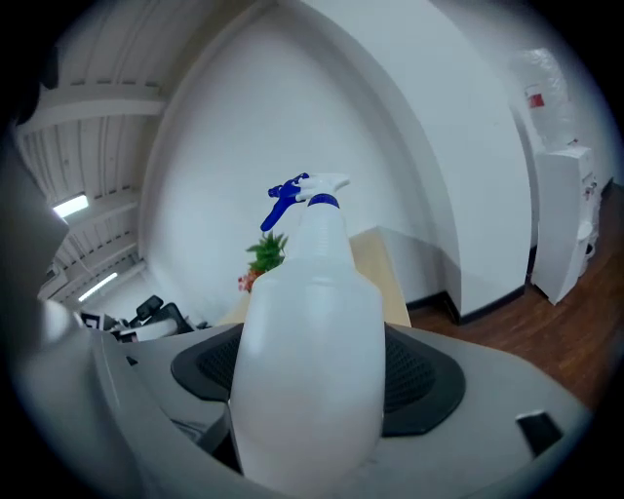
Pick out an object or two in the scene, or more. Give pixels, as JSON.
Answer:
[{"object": "bottle", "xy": [310, 361]}]

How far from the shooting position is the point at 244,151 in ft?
3.026

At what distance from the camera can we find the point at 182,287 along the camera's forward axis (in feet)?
6.211

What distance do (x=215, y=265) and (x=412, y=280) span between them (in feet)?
6.461

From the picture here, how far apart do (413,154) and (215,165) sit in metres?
1.445

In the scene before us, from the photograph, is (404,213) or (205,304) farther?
(205,304)

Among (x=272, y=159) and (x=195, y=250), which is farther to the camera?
(x=195, y=250)

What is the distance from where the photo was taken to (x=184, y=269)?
75.67 inches

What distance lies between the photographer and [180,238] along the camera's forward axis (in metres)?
1.613

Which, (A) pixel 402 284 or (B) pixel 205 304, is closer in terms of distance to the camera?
(A) pixel 402 284

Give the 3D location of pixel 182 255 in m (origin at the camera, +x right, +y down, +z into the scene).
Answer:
(-1.916, 0.095, 1.776)

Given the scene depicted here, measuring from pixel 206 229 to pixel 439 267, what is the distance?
2.128m

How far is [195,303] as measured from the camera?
194.8cm

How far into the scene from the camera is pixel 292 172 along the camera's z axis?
91.1cm

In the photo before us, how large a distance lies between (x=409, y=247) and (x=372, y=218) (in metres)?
0.315

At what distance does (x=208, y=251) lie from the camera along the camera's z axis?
1503 mm

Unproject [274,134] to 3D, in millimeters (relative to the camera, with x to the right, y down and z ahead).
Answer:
(-249, -768, 816)

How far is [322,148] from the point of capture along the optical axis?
2.596 ft
